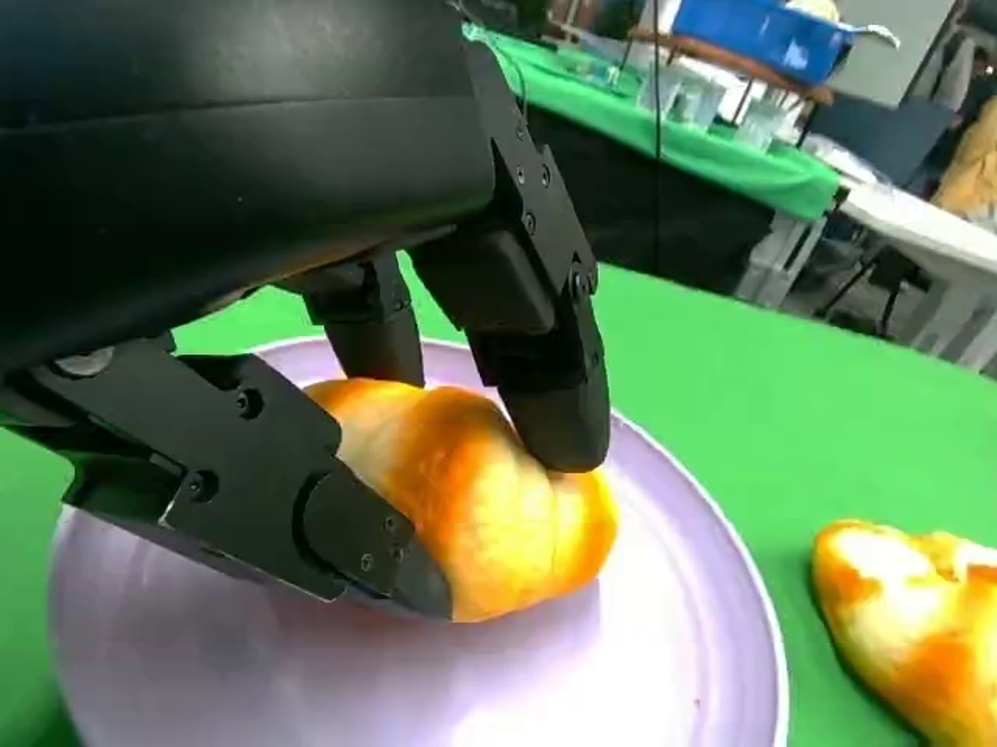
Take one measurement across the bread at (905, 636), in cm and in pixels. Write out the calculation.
Real size ≈ 6.5 cm
Endpoints: (905, 534), (905, 716)
Size in the image = 716 - 534 = 182 px
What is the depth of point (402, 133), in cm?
7.5
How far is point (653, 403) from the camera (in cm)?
32.3
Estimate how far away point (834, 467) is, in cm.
32.2
